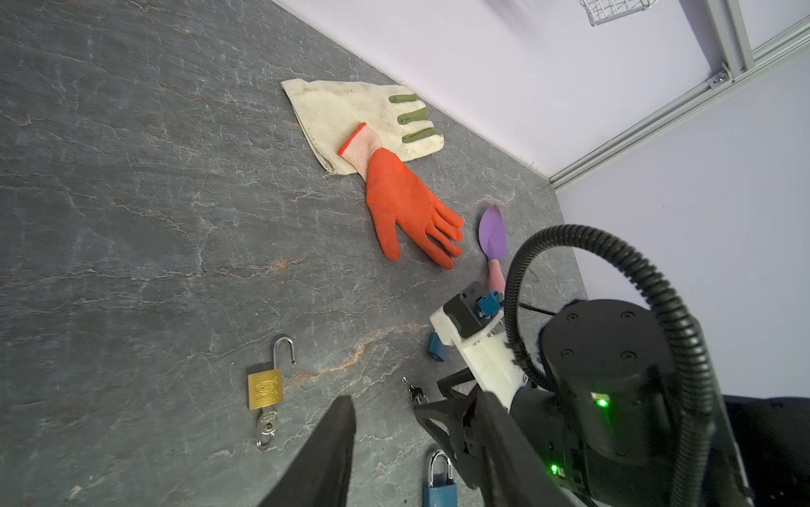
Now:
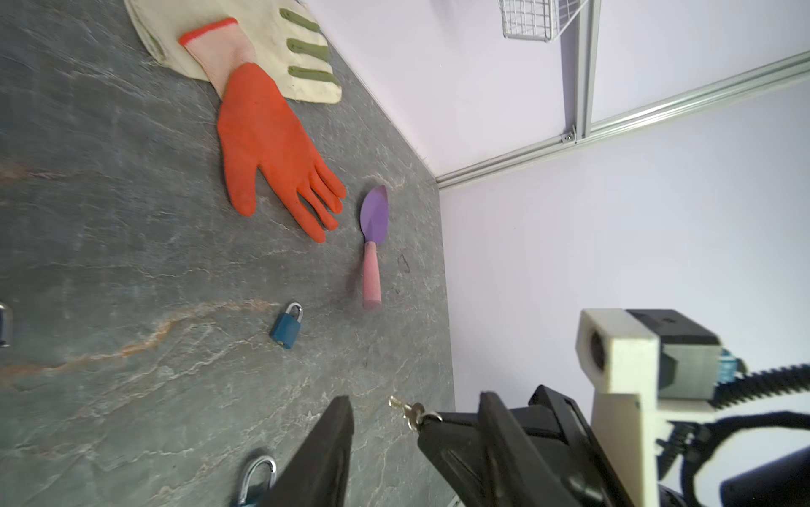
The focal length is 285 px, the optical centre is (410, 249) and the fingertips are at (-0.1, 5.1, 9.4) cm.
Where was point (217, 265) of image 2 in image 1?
[383, 300]
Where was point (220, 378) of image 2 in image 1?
[399, 385]
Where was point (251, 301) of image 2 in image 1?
[409, 324]
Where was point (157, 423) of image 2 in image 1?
[368, 416]
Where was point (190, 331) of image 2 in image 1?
[376, 350]
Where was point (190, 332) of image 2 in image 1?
[376, 351]
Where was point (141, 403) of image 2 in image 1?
[358, 401]
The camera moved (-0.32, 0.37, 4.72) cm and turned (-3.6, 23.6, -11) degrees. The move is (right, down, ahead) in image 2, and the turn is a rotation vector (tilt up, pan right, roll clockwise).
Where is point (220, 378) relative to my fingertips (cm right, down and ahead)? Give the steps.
Same point in image 1: (399, 385)
Lens distortion: small, but non-square pixels can throw off triangulation
Depth by eye ≈ 23.0 cm
Right of the camera ≈ -15.4 cm
Down from the camera ≈ 9.8 cm
From the fingertips = (right, down, depth) - fingertips = (-15.4, 9.8, 23.0) - (-0.1, 5.1, 9.4) = (-15.3, 4.7, 13.6) cm
Would closing now pinch that exact spot? no
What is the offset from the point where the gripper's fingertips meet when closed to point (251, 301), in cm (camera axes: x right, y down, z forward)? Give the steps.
Same point in image 1: (409, 324)
Lens distortion: small, but non-square pixels can throw off triangulation
Depth by eye ≈ 26.6 cm
Right of the camera ≈ -14.9 cm
Down from the camera ≈ 4.5 cm
From the fingertips = (right, down, depth) - fingertips = (-14.9, 4.5, 26.6) - (-0.1, 5.1, 9.4) = (-14.8, -0.6, 17.2) cm
Would closing now pinch that exact spot? no
